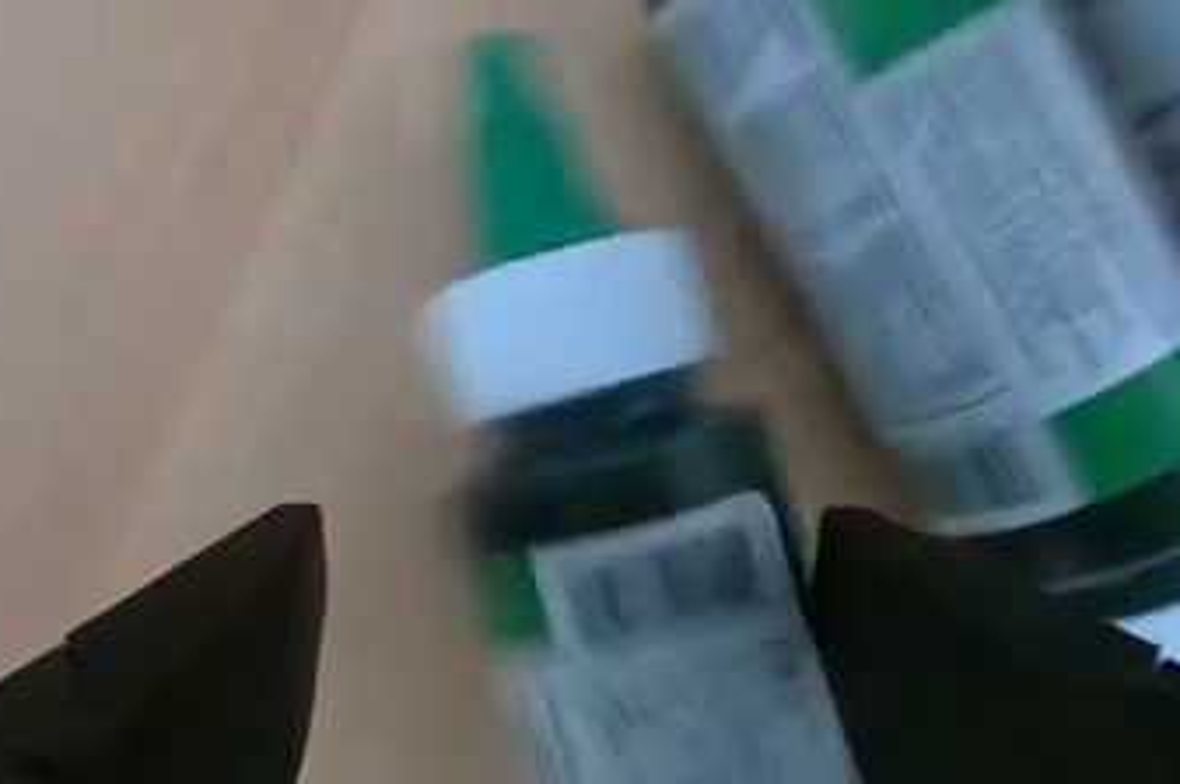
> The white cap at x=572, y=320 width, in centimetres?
1.4 cm
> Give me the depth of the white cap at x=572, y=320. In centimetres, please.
11.0 cm
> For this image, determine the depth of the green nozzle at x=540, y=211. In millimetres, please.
116 mm
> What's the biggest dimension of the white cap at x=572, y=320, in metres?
0.028 m
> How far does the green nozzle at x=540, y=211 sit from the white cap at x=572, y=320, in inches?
0.5 in
